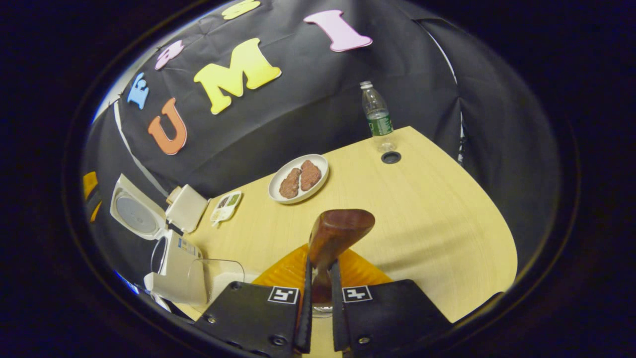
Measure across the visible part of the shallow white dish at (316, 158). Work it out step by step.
Physical size ≈ 19.8 cm
Edge pixels: (269, 196), (327, 163)
Size in pixels = sqrt((327 - 269)^2 + (196 - 163)^2) = 67 px
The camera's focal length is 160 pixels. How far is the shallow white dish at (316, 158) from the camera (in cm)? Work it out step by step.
Depth = focal length * physical size / size in pixels = 160 * 19.8 / 67 = 47.3 cm
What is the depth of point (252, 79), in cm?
44.1
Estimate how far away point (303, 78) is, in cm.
44.7
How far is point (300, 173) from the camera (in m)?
0.490
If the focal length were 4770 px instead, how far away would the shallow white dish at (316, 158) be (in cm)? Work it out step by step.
Depth = focal length * physical size / size in pixels = 4770 * 19.8 / 67 = 1409.6 cm
